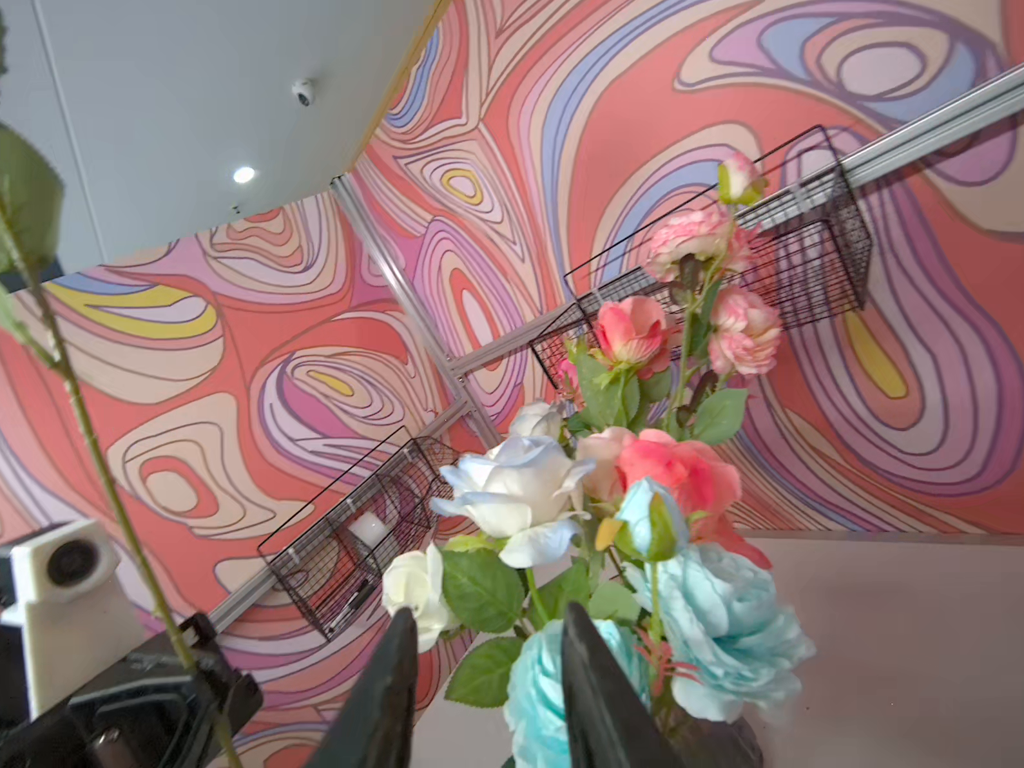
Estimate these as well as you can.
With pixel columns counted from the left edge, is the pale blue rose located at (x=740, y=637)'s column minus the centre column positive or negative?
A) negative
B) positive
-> B
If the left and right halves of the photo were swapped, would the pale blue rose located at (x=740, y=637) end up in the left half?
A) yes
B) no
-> A
